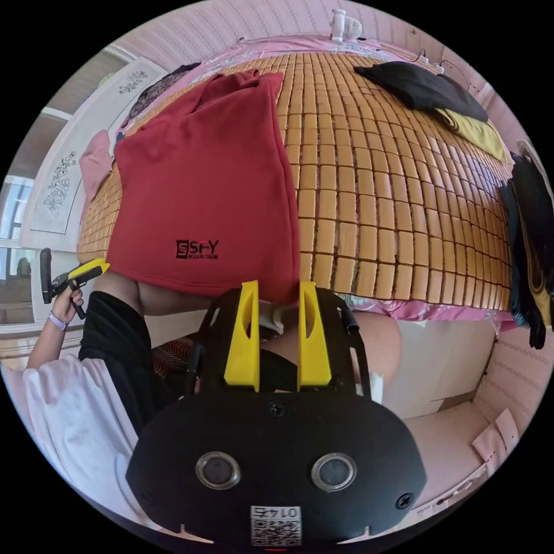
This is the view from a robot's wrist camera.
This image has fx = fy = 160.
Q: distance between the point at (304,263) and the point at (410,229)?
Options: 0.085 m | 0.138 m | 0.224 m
0.138 m

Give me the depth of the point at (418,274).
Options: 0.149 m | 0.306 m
0.149 m

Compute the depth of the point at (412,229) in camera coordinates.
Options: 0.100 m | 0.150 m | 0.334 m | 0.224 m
0.150 m

